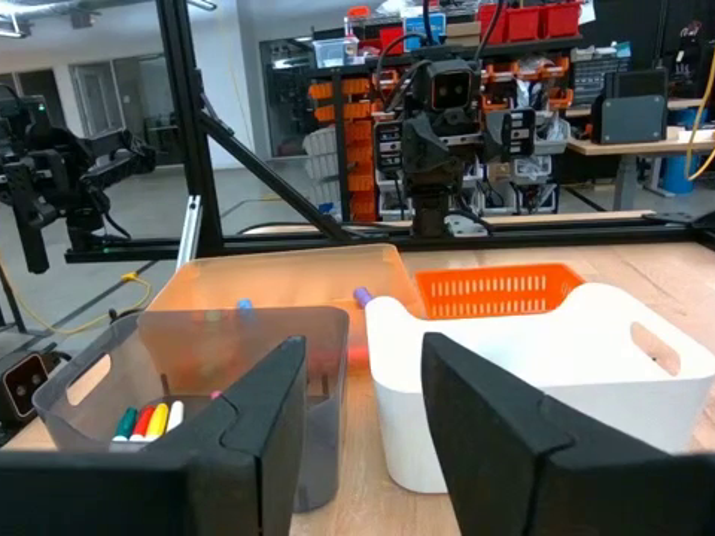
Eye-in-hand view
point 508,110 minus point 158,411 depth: 214 millimetres
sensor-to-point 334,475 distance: 293 millimetres
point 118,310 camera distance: 2616 millimetres
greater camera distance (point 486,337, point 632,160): point 632,160
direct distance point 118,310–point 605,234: 2570 millimetres
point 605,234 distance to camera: 715 millimetres
